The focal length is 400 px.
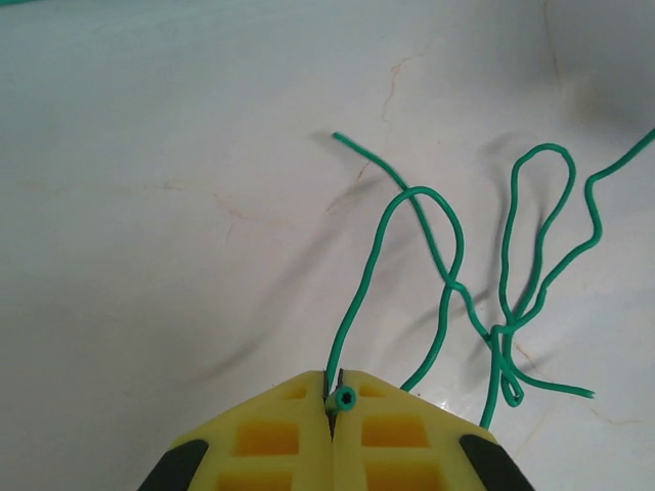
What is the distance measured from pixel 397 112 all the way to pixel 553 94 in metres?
0.102

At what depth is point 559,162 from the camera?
0.704ft

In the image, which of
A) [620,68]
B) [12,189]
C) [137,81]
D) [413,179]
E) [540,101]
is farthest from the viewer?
[620,68]

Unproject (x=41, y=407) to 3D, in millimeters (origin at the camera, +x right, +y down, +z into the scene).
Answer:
(-91, 52, 126)

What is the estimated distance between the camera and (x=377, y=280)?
0.169 meters

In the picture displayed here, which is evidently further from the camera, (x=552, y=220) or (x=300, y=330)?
(x=552, y=220)

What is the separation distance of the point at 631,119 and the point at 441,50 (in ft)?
0.428

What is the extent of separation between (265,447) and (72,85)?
0.495 feet

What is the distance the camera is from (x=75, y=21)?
0.511 feet

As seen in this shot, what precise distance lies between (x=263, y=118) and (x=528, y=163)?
0.451ft

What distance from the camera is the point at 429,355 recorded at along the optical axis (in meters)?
0.168

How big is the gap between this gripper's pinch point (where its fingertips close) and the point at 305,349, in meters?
0.061

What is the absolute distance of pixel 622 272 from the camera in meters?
0.210

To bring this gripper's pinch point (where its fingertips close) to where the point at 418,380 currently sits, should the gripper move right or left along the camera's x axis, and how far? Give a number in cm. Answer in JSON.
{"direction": "right", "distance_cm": 3.5}

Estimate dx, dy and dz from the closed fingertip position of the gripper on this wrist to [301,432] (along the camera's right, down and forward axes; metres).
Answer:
(-0.006, -0.003, -0.026)

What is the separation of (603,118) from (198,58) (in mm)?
225

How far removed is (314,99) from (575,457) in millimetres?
198

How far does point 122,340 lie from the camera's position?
13.7cm

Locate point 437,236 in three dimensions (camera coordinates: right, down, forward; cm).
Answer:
(4.9, -0.4, 18.2)

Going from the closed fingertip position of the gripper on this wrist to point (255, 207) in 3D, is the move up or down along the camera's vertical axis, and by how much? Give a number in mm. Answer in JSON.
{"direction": "up", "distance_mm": 50}

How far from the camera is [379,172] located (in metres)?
0.181

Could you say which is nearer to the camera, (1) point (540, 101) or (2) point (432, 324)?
(2) point (432, 324)

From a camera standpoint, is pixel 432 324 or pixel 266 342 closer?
pixel 266 342

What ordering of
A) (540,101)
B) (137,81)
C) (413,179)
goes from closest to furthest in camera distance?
1. (137,81)
2. (413,179)
3. (540,101)

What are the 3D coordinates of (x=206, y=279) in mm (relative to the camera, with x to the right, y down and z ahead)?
(-45, 13, 149)

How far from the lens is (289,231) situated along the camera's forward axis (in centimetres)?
16.2

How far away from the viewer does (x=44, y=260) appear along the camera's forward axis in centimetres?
13.5
